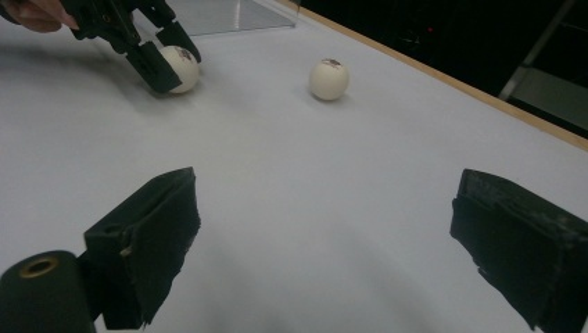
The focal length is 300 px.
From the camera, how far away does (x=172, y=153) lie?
0.215 metres

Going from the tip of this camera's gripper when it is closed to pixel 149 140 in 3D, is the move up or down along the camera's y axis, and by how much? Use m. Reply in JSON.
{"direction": "up", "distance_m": 0.025}

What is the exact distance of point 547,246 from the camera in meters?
0.064

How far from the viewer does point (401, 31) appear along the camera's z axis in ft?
5.366

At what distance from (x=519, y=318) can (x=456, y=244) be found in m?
0.047

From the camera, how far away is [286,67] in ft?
1.165

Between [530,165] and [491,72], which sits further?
[491,72]

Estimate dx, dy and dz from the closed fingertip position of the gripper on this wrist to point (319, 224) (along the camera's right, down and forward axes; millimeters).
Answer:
(7, 30, 76)

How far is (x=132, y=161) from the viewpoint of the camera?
0.203m

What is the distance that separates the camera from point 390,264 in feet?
0.571

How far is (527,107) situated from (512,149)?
1.423 meters

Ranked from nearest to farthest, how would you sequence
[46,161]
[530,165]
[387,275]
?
[387,275] → [46,161] → [530,165]

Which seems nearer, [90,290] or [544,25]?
[90,290]

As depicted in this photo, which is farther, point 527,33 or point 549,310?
point 527,33

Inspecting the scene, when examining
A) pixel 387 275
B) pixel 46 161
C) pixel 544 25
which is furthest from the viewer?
pixel 544 25

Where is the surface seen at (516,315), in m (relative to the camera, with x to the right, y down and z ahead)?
(0.121, 0.081, 0.162)

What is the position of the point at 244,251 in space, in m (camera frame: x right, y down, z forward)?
(-0.027, 0.047, 0.165)

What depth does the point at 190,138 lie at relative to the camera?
0.757ft

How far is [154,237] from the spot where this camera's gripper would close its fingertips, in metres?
0.064

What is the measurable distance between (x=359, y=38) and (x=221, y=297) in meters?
0.451

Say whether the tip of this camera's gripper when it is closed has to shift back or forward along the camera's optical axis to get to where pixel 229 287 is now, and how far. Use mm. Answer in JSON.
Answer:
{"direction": "forward", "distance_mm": 36}

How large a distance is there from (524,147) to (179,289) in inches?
13.30

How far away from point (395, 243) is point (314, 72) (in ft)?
0.594

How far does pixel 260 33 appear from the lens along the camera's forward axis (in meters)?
0.425

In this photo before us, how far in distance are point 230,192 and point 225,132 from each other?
6.5 centimetres

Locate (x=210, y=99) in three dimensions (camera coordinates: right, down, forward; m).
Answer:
(-0.077, -0.061, 0.277)

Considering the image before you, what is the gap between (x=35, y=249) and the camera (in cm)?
14.8
